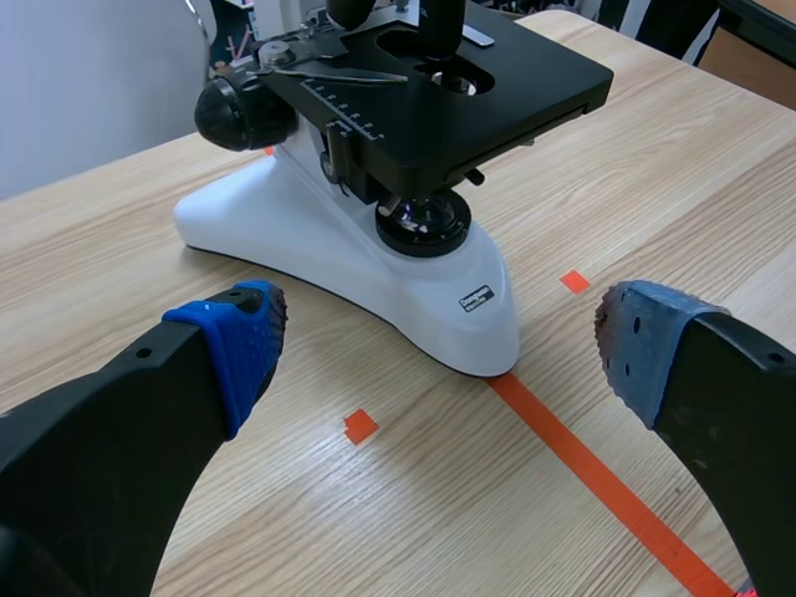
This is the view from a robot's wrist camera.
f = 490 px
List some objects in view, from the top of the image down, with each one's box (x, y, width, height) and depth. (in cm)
white and black microscope: [174, 0, 439, 377], 21.8 cm
orange tape square: [561, 270, 30, 25], 40.7 cm
orange tape strip: [489, 373, 246, 224], 28.5 cm
orange tape square: [345, 409, 34, 36], 32.7 cm

